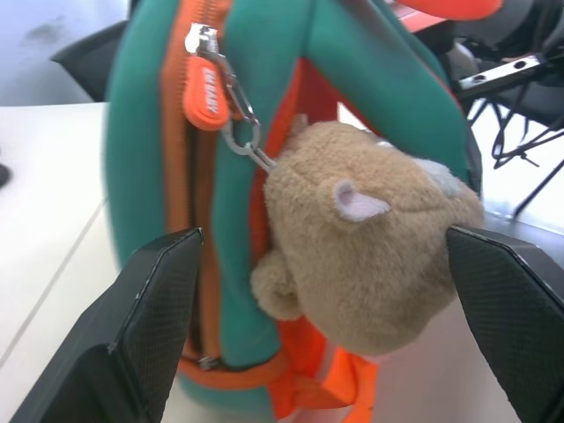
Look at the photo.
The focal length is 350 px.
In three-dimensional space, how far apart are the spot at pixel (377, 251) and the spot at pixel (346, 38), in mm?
68 mm
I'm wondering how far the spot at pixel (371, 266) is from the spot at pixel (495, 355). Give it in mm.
34 mm
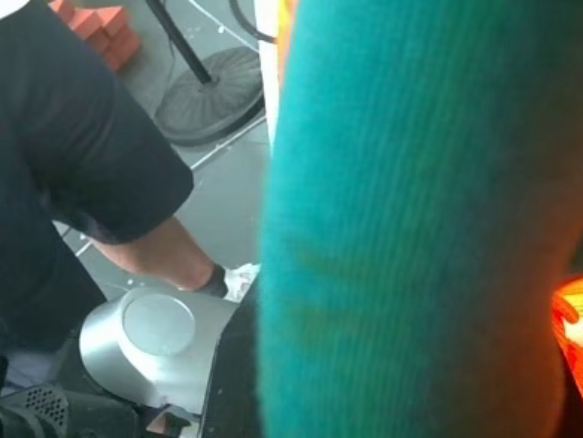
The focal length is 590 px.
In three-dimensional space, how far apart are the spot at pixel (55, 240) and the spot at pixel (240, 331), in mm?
644 mm
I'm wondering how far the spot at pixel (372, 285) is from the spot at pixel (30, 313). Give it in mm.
641 mm
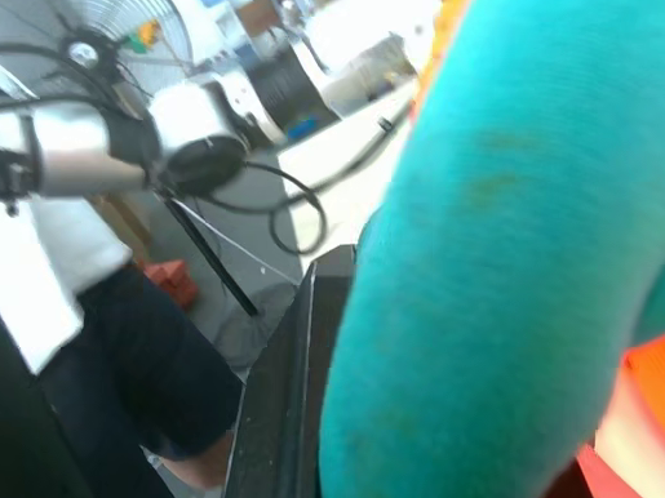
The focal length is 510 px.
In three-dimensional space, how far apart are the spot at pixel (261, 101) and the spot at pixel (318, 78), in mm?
41 mm
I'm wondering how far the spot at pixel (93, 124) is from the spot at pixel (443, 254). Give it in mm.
338 mm
